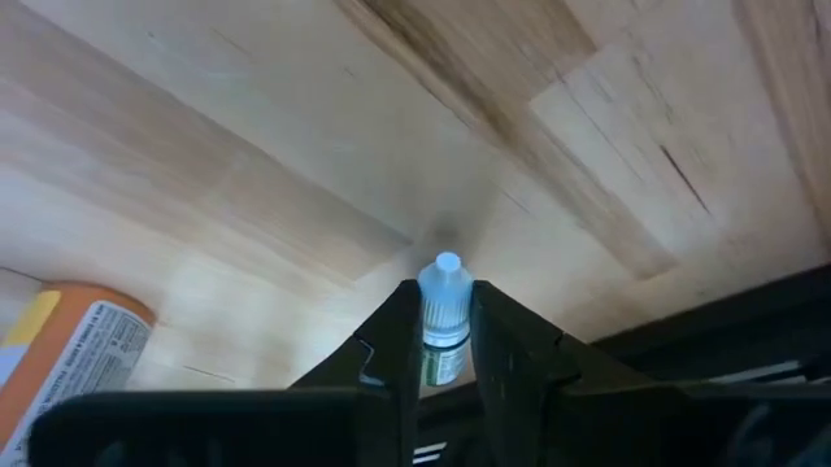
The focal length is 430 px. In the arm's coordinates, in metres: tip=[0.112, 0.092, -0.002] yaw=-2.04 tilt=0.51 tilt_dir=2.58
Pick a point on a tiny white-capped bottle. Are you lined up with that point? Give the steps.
Tiny white-capped bottle: pixel (446, 279)
Where the gripper would land: (454, 304)
Error right in the image ≈ -0.002 m
Error up in the image ≈ 0.009 m
Image right, in the arm's axes = (cos(yaw), sin(yaw)) = (cos(-2.04), sin(-2.04)) = (-0.452, -0.892)
Image up, in the arm's axes = (-sin(yaw), cos(yaw)) = (0.892, -0.452)
Move = error right × image right + error up × image up = -0.002 × (-0.452, -0.892) + 0.009 × (0.892, -0.452) = (0.009, -0.002) m
Goal = tip + move = (0.112, 0.092) + (0.009, -0.002) = (0.121, 0.090) m
Length of the move = √(0.009² + (-0.002)²) = 0.009 m
Lined up (within 0.02 m)? 0.009 < 0.02, so yes
